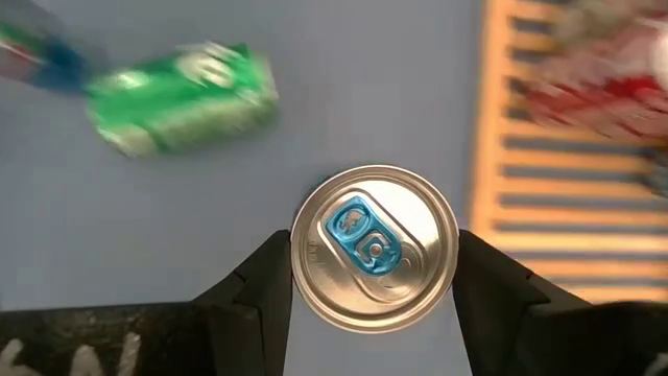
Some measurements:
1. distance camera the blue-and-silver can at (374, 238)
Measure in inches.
~3.6 inches
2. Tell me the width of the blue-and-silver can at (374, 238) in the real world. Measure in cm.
~4.5 centimetres
